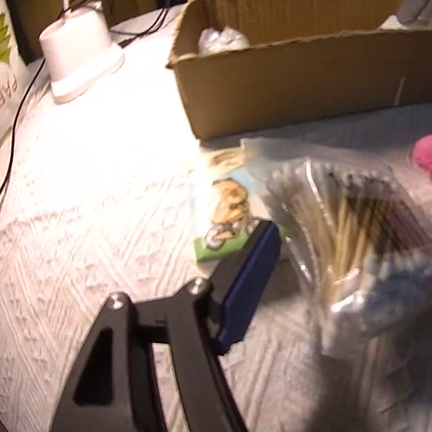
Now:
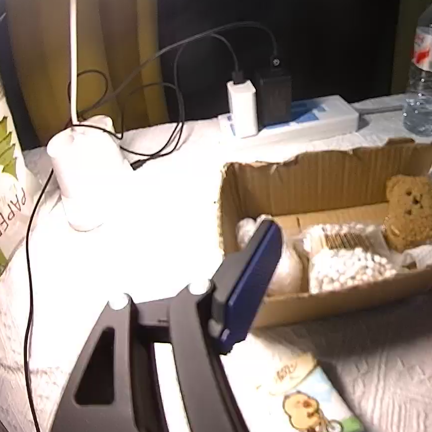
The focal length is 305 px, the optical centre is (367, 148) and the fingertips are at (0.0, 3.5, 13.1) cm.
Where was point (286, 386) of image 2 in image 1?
[219, 171]
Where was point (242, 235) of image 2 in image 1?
[203, 42]
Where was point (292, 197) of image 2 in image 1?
[261, 26]
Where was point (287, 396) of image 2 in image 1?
[216, 182]
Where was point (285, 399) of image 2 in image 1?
[213, 184]
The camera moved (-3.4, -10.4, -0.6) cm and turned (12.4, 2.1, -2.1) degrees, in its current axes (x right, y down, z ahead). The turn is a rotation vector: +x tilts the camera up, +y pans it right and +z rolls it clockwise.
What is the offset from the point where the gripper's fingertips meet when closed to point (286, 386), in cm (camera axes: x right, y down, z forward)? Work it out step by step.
In image 1: (219, 171)
Lens distortion: too large to triangulate
Depth ≈ 13.7 cm
Right of the camera ≈ -4.9 cm
Down from the camera ≈ 14.3 cm
From the fingertips = (right, down, depth) − fingertips = (-4.9, 14.3, 13.7) − (0.0, 3.5, 13.1) = (-4.9, 10.8, 0.6) cm
Between the fingers? no
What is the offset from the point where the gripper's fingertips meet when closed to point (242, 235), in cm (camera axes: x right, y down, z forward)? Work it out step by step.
In image 1: (203, 42)
Lens distortion: too large to triangulate
Depth ≈ 20.4 cm
Right of the camera ≈ -9.2 cm
Down from the camera ≈ 6.4 cm
From the fingertips = (right, down, depth) − fingertips = (-9.2, 6.4, 20.4) − (0.0, 3.5, 13.1) = (-9.2, 2.9, 7.3) cm
Between the fingers? no
